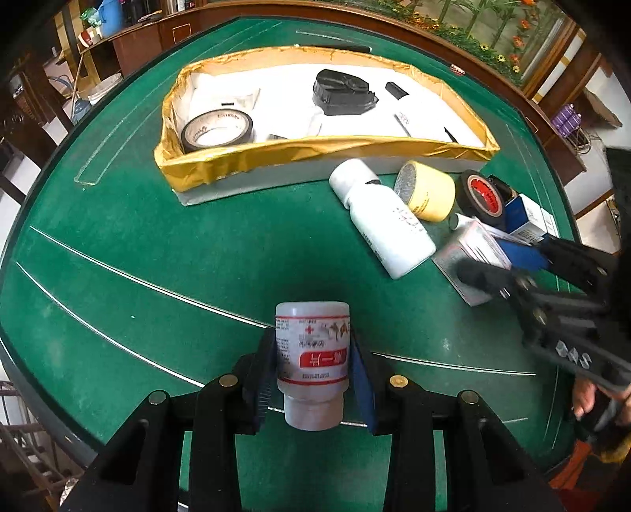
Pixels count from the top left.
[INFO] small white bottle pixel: (312, 354)
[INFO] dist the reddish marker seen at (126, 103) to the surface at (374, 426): Not in frame
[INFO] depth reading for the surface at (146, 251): 5.4 inches
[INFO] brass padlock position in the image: Not in frame
